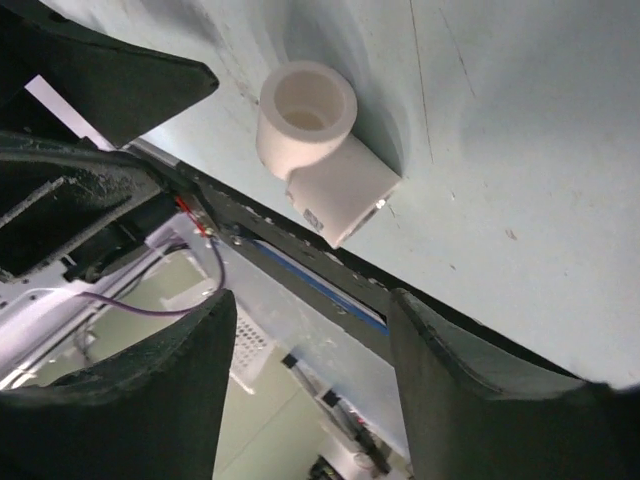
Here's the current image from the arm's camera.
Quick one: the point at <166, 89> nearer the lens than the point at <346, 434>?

yes

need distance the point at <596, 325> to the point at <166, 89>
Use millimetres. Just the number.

205

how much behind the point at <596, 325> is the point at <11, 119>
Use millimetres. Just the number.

54

